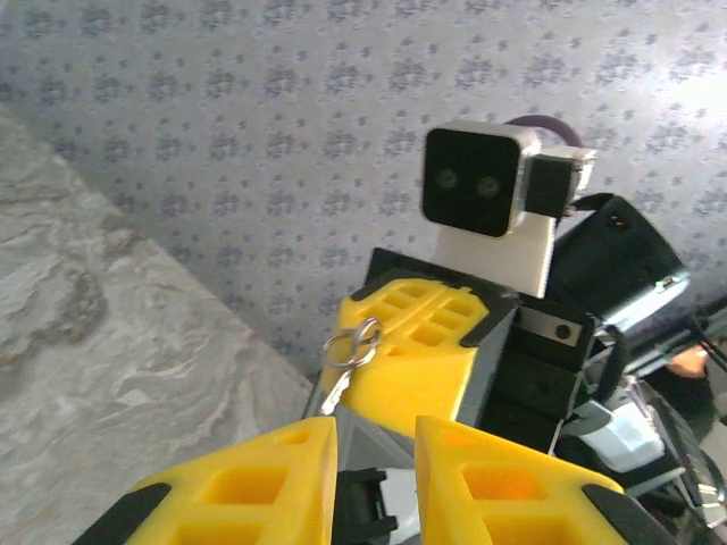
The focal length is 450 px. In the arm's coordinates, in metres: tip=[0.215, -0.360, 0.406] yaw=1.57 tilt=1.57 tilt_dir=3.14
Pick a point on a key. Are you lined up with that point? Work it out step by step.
Key: at (336, 388)
Going straight down, the gripper lands: below the image
Gap right in the image ≈ -0.006 m
Gap up in the image ≈ 0.013 m
Image right, in the arm's axes = (cos(yaw), sin(yaw)) = (cos(1.57), sin(1.57)) = (0.001, 1.000)
Image up, in the arm's axes = (-sin(yaw), cos(yaw)) = (-1.000, 0.001)
Move = gap right * image right + gap up * image up = -0.006 * (0.001, 1.000) + 0.013 * (-1.000, 0.001) = (-0.013, -0.006) m
Target = tip + move = (0.215, -0.360) + (-0.013, -0.006) = (0.202, -0.366) m
Distance to move = sqrt((-0.013)^2 + (-0.006)^2) = 0.014 m
Lined up (within 0.02 m)? 0.014 < 0.02, so yes
